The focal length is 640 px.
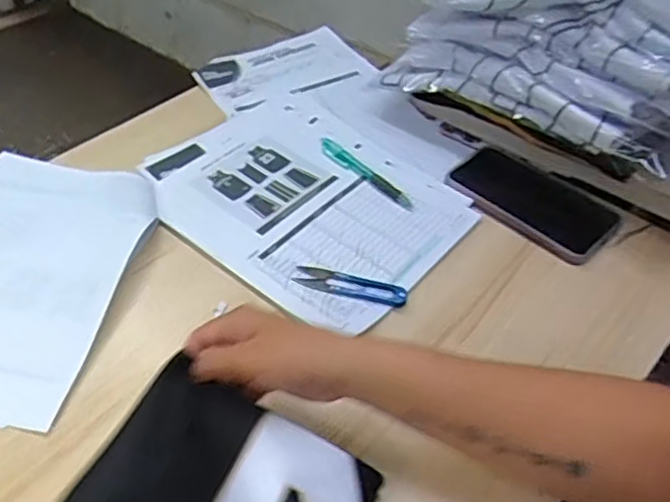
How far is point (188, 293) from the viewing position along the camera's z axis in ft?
1.895

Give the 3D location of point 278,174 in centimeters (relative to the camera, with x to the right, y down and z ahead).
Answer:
(-6.1, -8.2, 68.6)

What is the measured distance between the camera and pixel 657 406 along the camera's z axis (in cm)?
37.6

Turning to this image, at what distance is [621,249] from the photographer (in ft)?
2.018

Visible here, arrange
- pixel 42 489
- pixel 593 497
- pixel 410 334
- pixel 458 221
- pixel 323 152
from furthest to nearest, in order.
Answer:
pixel 323 152 → pixel 458 221 → pixel 410 334 → pixel 42 489 → pixel 593 497

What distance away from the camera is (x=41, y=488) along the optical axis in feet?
1.451

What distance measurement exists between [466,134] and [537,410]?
0.408m

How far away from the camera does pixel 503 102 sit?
64.6cm

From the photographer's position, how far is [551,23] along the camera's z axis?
0.595m

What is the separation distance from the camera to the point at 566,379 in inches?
16.07

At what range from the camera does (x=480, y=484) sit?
44.8 cm

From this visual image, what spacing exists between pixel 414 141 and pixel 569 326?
0.918 feet

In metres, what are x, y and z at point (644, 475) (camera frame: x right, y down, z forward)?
(0.177, 0.129, 0.365)

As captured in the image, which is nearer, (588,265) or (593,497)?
(593,497)

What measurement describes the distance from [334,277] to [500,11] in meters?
0.302

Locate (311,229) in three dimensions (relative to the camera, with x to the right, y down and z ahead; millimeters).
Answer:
(-23, -21, 621)

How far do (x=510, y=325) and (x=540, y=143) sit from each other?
0.655 feet

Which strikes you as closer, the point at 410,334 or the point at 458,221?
the point at 410,334

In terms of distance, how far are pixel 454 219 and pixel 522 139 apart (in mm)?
118

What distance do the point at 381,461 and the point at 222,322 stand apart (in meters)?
0.160

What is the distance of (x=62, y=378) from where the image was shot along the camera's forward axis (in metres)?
0.507

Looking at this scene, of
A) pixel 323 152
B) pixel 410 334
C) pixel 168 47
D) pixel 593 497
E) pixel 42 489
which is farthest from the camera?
pixel 168 47

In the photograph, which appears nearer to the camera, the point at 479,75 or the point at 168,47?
the point at 479,75
